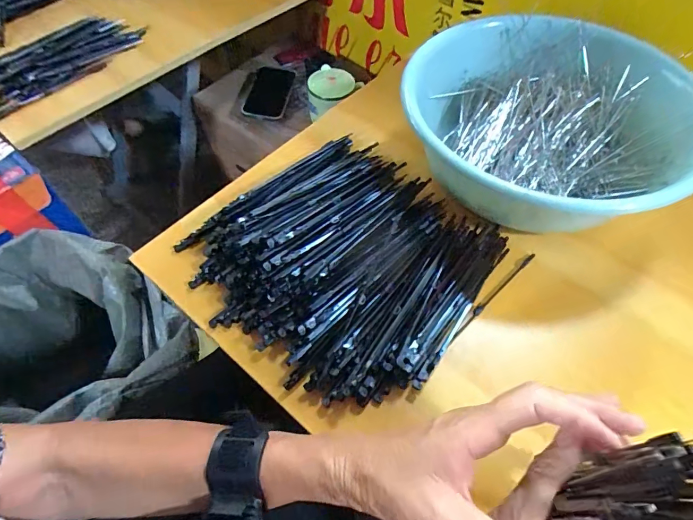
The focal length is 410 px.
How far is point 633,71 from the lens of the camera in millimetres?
402

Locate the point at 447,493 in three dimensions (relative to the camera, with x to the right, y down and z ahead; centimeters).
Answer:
(5.2, 12.1, 20.5)

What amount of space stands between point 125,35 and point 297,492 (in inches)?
27.77

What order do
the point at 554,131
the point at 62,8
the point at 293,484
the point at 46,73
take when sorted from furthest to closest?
the point at 62,8 → the point at 46,73 → the point at 554,131 → the point at 293,484

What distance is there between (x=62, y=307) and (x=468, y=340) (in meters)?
0.615

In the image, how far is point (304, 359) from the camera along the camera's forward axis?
34.7 cm

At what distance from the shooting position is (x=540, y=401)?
0.206 meters

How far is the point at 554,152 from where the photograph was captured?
416 millimetres

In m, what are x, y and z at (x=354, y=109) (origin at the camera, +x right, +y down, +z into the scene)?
(0.012, -0.200, 0.548)

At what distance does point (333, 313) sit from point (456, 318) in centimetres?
11.3

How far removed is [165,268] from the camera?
426 mm

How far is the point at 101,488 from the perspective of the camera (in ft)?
0.892

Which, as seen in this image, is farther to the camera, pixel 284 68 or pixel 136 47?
pixel 284 68

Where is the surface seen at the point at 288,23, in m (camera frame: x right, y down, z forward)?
(-0.120, -0.488, 0.857)

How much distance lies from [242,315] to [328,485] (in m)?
0.181

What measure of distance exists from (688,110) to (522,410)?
1.153 ft

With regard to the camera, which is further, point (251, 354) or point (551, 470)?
point (251, 354)

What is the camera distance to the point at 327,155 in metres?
0.479

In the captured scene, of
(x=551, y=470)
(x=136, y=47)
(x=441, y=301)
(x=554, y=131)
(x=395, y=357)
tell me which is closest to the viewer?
(x=551, y=470)

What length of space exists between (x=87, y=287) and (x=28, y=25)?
499 mm

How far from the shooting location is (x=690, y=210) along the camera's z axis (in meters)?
0.422

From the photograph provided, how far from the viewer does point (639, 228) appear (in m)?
0.411

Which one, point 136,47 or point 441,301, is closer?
point 441,301
